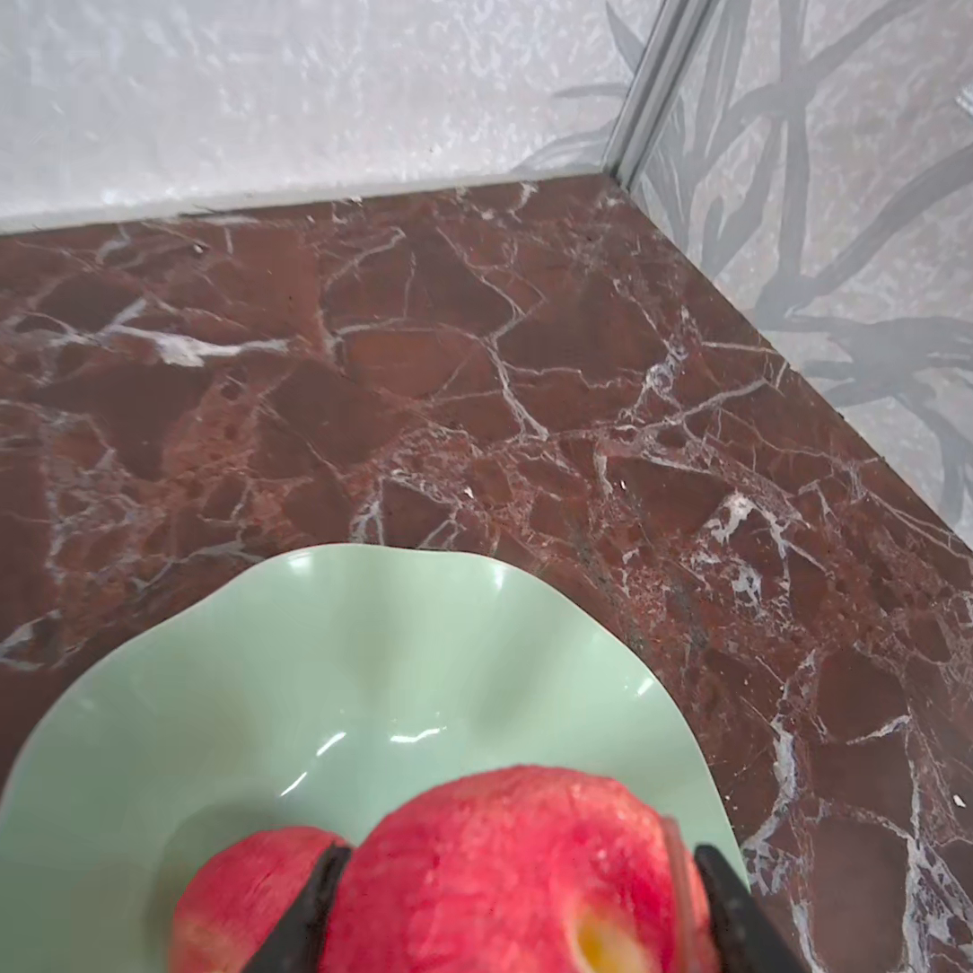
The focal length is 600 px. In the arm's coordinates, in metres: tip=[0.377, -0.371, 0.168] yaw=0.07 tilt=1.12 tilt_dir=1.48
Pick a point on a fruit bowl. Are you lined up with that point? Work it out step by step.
Fruit bowl: pixel (372, 670)
Where the gripper would land if lowered vertically: (522, 885)
Error right in the image ≈ -0.020 m
Error up in the image ≈ 0.086 m
Image right, in the arm's axes = (cos(yaw), sin(yaw)) = (cos(0.07), sin(0.07)) = (0.998, 0.070)
Image up, in the arm's axes = (-sin(yaw), cos(yaw)) = (-0.070, 0.998)
Move = error right * image right + error up * image up = -0.020 * (0.998, 0.070) + 0.086 * (-0.070, 0.998) = (-0.026, 0.084) m
Target = tip + move = (0.377, -0.371) + (-0.026, 0.084) = (0.351, -0.287) m
Distance to move = sqrt((-0.026)^2 + 0.084^2) = 0.088 m
Lined up (within 0.02 m)? 0.088 >= 0.02, so no
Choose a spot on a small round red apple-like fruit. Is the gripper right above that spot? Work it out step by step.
Small round red apple-like fruit: pixel (521, 951)
Where the gripper would land if lowered vertically: (522, 885)
Error right in the image ≈ -0.009 m
Error up in the image ≈ -0.009 m
Image right, in the arm's axes = (cos(yaw), sin(yaw)) = (cos(0.07), sin(0.07)) = (0.998, 0.070)
Image up, in the arm's axes = (-sin(yaw), cos(yaw)) = (-0.070, 0.998)
Move = error right * image right + error up * image up = -0.009 * (0.998, 0.070) + (-0.009) * (-0.070, 0.998) = (-0.008, -0.010) m
Target = tip + move = (0.377, -0.371) + (-0.008, -0.010) = (0.369, -0.381) m
Distance to move = sqrt((-0.008)^2 + (-0.010)^2) = 0.013 m
Lined up (within 0.02 m)? 0.013 < 0.02, so yes
